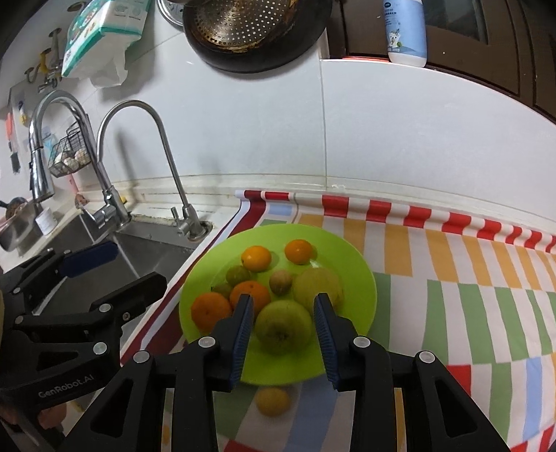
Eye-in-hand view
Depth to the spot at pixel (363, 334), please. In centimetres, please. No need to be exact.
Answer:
approximately 18 centimetres
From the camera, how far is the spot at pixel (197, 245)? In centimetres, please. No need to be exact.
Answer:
approximately 37 centimetres
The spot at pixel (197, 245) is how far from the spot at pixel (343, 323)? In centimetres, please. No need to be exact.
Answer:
approximately 33 centimetres
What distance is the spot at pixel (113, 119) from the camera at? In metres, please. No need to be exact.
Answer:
approximately 0.42 metres
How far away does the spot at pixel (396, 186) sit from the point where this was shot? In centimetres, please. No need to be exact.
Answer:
approximately 32 centimetres
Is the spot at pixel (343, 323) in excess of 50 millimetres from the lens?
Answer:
yes
